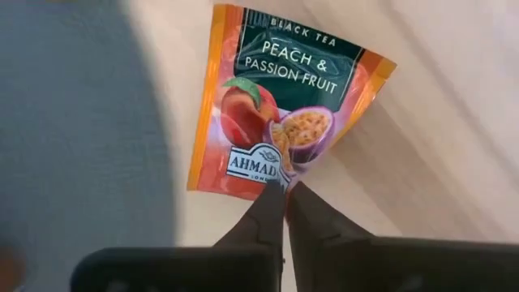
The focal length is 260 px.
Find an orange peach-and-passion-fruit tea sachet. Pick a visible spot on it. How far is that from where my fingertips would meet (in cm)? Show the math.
Where the fingertips would meet: at (282, 192), depth ≈ 10.9 cm
Orange peach-and-passion-fruit tea sachet: at (294, 80), depth ≈ 9.7 cm
Forward = object depth - fingertip depth = 9.7 - 10.9 = -1.2 cm
Right of the fingertips ≈ 0.3 cm
Down from the fingertips ≈ -4.3 cm
Straight-line distance = sqrt(forward^2 + right^2 + down^2) = sqrt((-1.2)^2 + 0.3^2 + (-4.3)^2) = 4.5 cm
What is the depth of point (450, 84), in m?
0.101
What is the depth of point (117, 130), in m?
0.133
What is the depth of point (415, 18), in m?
0.098
